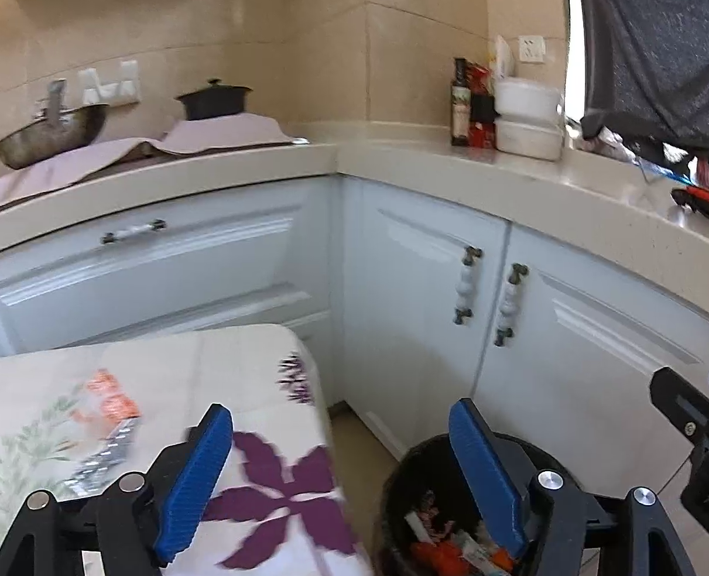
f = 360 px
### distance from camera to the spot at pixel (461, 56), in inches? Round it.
33

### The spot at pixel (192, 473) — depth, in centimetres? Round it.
8

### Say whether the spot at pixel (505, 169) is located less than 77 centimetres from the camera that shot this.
Yes

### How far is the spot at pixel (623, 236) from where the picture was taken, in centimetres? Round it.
27

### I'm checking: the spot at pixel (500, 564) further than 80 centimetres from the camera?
No

